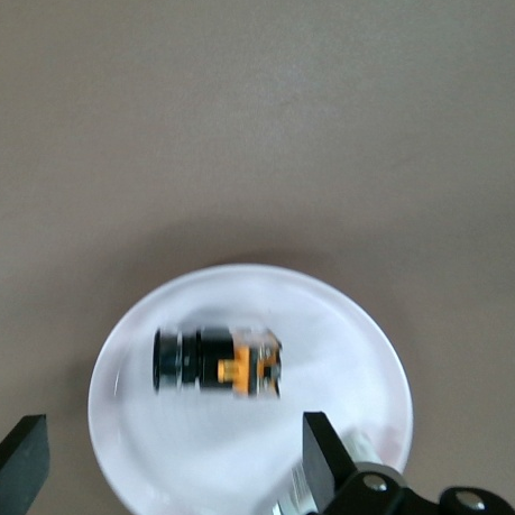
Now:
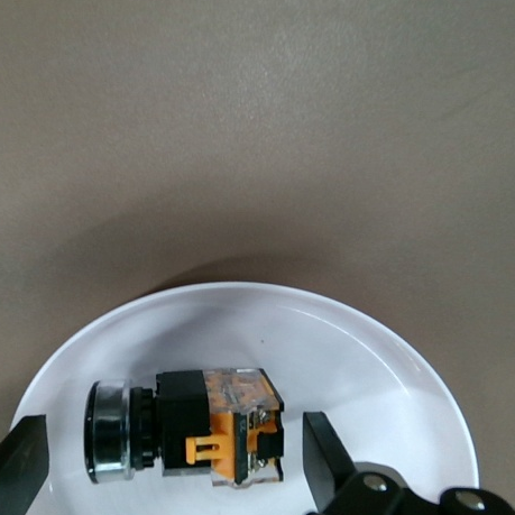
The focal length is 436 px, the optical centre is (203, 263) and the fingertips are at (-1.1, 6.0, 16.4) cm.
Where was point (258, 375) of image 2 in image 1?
[265, 331]
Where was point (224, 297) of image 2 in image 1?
[245, 277]
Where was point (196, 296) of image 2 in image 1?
[226, 275]
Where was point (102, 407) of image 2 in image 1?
[165, 344]
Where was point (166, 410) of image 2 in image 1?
[206, 346]
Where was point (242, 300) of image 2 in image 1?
[257, 279]
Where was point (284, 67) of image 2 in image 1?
[291, 131]
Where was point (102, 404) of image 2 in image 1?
[164, 342]
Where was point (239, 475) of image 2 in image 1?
[251, 389]
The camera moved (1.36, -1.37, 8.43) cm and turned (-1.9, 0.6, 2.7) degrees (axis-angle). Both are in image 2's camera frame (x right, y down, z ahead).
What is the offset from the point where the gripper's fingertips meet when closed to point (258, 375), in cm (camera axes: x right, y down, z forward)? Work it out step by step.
Same point in image 1: (265, 331)
Lens distortion: small
With the camera's turn undone = (265, 331) rotated by (1.9, -0.6, -2.7) degrees = (263, 313)
Disparity in y = 313 - 375 = -62 px
Pixels from centre = 313 - 263 = 50 px
Depth = (focal length × move down - pixels from centre × move ahead) / disparity = (436 × (-1.37) - 50 × 8.43) / (-62) = (-597.32 - 421.5) / (-62) = -1018.82 / (-62) = 16.4 cm
Right of the camera = (x - centre x) × depth / focal length = (258 - 203) × 16.4 / 436 = 2.1 cm
Down from the camera = (y - centre y) × depth / focal length = (375 - 263) × 16.4 / 436 = 4.2 cm
Offset = (right, down, depth) - fingertips = (2.1, 4.2, 16.4) - (-1.1, 6.0, 16.4) = (3.2, -1.8, 0.0) cm
Is that point where the fingertips would close? maybe
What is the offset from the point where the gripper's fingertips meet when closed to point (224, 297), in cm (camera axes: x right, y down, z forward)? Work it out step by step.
Same point in image 1: (245, 277)
Lens distortion: small
With the camera's turn undone = (245, 277) rotated by (1.9, -0.6, -2.7) degrees = (241, 261)
Disparity in y = 261 - 297 = -36 px
Pixels from centre = 261 - 263 = -2 px
Depth = (focal length × move down - pixels from centre × move ahead) / disparity = (436 × (-1.37) - (-2) × 8.43) / (-36) = (-597.32 - (-16.86)) / (-36) = -580.46 / (-36) = 16.1 cm
Right of the camera = (x - centre x) × depth / focal length = (224 - 203) × 16.1 / 436 = 0.8 cm
Down from the camera = (y - centre y) × depth / focal length = (297 - 263) × 16.1 / 436 = 1.3 cm
Offset = (right, down, depth) - fingertips = (0.8, 1.3, 16.1) - (-1.1, 6.0, 16.4) = (1.9, -4.7, -0.3) cm
Is that point where the fingertips would close? no
